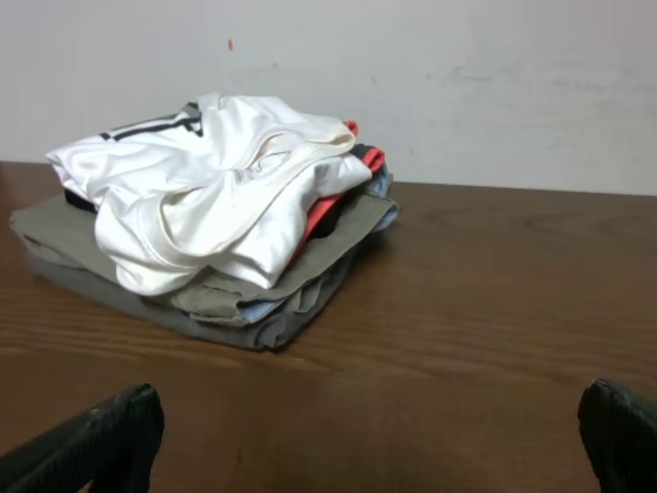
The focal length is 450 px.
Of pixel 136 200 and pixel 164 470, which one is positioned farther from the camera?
pixel 136 200

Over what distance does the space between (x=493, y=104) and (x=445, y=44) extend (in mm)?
97

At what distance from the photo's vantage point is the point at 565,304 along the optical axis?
15.08 inches

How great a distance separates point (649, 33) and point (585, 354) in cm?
40.9

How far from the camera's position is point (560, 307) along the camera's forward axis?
38.0 centimetres

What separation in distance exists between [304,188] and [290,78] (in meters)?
0.287

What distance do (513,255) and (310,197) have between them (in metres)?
0.241

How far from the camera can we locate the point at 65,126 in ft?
2.095

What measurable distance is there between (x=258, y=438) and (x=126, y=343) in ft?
0.463

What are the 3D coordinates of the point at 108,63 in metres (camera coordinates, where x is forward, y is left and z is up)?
(0.587, 0.275, 0.231)

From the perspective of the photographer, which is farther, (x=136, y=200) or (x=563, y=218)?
(x=563, y=218)

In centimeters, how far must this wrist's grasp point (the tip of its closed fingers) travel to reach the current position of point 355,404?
21.8

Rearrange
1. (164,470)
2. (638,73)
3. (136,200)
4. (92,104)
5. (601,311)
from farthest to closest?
1. (92,104)
2. (638,73)
3. (601,311)
4. (136,200)
5. (164,470)

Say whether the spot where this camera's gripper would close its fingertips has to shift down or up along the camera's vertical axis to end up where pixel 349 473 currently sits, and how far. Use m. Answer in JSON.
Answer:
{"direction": "down", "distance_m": 0.099}

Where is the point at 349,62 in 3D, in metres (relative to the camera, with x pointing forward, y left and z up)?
(0.547, -0.027, 0.227)

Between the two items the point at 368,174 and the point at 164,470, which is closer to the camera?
the point at 164,470

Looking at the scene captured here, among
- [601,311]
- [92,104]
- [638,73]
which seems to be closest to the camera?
[601,311]

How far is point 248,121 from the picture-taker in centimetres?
42.3

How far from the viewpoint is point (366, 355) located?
33.8 centimetres

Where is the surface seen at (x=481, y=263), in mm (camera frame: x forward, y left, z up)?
(442, -156, -17)

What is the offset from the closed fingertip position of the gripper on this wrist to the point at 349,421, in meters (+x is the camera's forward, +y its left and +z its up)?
(0.194, -0.006, -0.080)

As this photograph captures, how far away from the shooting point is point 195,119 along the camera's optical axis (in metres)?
0.451

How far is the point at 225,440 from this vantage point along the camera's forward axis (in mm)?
281

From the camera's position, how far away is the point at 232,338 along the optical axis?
34.1 cm

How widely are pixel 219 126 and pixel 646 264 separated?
1.490 feet

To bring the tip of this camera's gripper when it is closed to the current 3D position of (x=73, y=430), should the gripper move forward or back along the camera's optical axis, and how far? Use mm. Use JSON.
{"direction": "back", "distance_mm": 21}

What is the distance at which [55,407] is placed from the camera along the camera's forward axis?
0.306 m
